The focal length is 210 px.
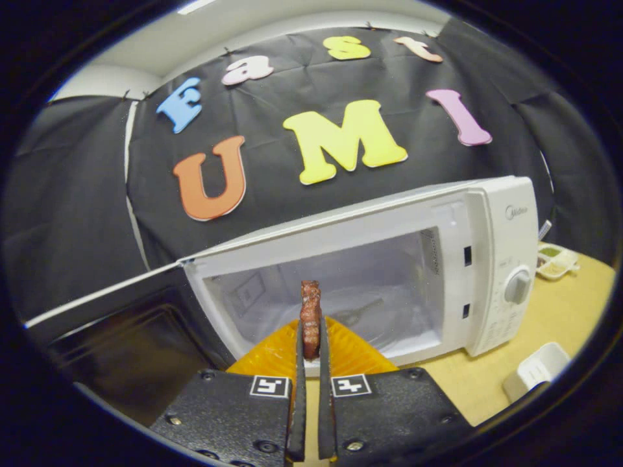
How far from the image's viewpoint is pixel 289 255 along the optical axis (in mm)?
197

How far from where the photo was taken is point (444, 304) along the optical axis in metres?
0.19

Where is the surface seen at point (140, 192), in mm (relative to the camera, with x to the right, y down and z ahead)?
(-636, -178, 562)

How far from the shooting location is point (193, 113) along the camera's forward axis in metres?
0.56

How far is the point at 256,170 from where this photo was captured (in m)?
0.59

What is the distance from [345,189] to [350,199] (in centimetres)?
3.7

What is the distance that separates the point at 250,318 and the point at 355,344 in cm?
27.7

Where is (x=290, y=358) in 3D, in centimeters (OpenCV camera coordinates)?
(-1.0, 7.1, 8.5)

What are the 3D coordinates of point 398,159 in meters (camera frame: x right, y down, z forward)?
(0.263, -0.253, 0.545)

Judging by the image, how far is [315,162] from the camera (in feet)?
1.90

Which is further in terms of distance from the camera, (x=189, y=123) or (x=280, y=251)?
(x=189, y=123)

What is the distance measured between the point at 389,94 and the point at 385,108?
0.08 meters

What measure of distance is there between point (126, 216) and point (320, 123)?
812mm

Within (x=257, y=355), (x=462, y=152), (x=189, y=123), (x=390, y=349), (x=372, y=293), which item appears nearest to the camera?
(x=257, y=355)

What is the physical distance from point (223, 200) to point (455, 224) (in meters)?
0.61

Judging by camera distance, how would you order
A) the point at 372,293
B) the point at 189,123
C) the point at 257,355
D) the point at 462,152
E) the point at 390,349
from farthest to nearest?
the point at 189,123 > the point at 462,152 > the point at 372,293 > the point at 390,349 > the point at 257,355

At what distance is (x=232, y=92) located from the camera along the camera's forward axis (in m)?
0.55

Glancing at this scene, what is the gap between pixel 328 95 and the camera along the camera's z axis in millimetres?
542

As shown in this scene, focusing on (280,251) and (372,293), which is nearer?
(280,251)

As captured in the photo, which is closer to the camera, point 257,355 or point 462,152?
point 257,355

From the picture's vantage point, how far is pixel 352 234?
18.4cm

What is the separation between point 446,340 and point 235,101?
905mm

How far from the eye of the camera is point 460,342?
18.6 cm
